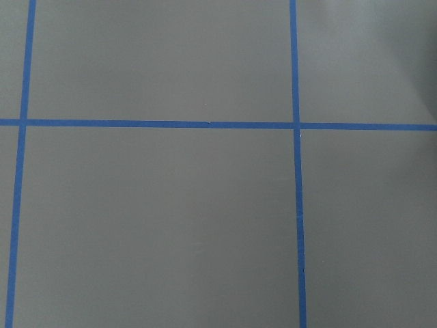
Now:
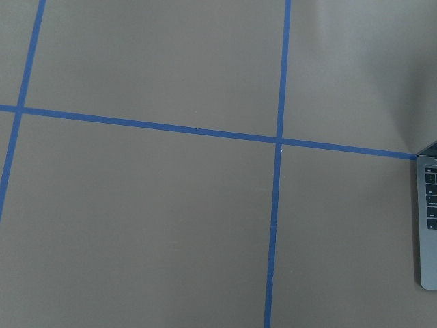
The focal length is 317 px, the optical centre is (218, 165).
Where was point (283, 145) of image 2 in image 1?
[301, 130]
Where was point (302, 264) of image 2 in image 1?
[333, 253]
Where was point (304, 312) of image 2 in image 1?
[341, 303]
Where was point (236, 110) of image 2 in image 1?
[248, 98]
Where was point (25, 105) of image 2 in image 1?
[28, 117]
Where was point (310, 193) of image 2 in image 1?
[335, 178]
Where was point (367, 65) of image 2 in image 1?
[383, 34]
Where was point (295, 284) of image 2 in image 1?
[329, 275]
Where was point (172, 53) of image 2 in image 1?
[174, 45]
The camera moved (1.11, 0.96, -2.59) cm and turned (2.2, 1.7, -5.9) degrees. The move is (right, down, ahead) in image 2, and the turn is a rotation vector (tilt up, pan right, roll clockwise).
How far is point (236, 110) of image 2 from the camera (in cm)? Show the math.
Same point in image 1: (248, 98)
Lens distortion: small
With the camera's turn undone = (248, 98) rotated by (-2.2, -1.7, 5.9) degrees = (244, 114)
Shift in x = 244 - 236 = 8 px, too small to triangulate
Estimated depth ≈ 51.4 cm
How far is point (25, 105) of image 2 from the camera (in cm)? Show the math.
Same point in image 1: (28, 117)
Lens distortion: small
With the camera's turn undone = (28, 117) rotated by (-2.2, -1.7, 5.9) degrees = (22, 109)
Shift in y = 109 - 105 = 4 px, too small to triangulate
Estimated depth ≈ 48.1 cm
